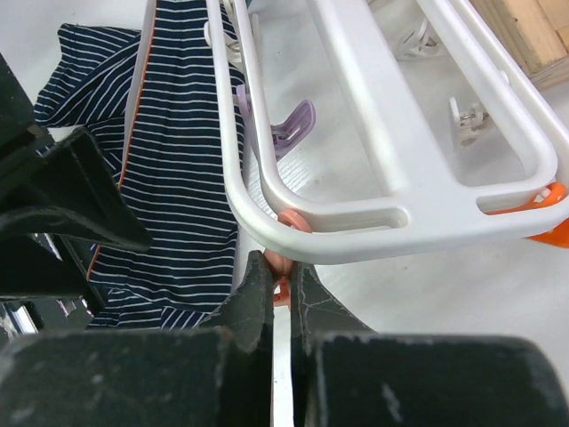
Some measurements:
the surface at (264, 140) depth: 0.14m
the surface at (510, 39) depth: 0.22m
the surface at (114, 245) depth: 0.22m
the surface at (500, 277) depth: 0.24m
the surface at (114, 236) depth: 0.21m
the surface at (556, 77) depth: 0.23m
